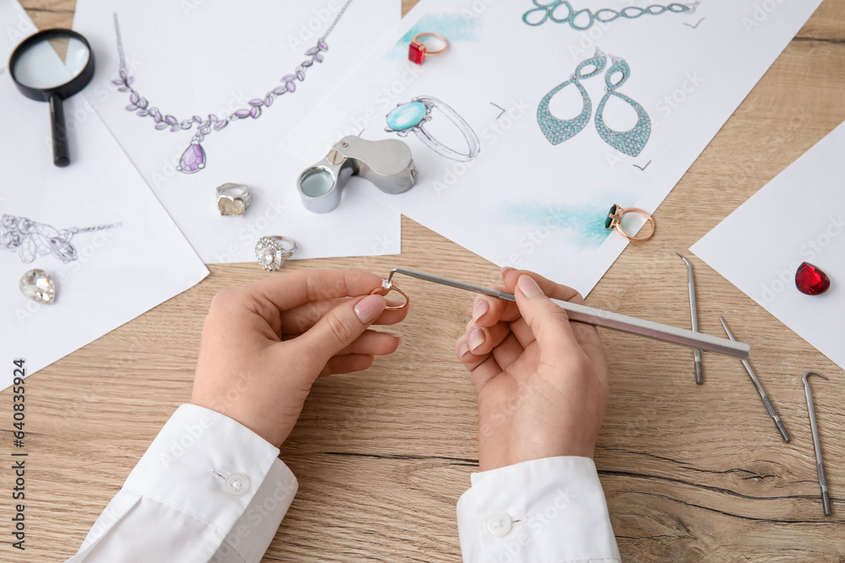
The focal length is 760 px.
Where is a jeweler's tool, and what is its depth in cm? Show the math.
Pixel: (605, 318)
Edges: (392, 270), (749, 351)
Span in pixels = sqrt((749 - 392)^2 + (351 - 270)^2) = 366 px
Physical span: about 19.0 cm
Depth = focal length * physical span / span in pixels = 760 * 19.0 / 366 = 39.5 cm
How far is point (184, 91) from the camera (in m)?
0.52
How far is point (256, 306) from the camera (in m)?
0.41
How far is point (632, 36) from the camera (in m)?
0.52
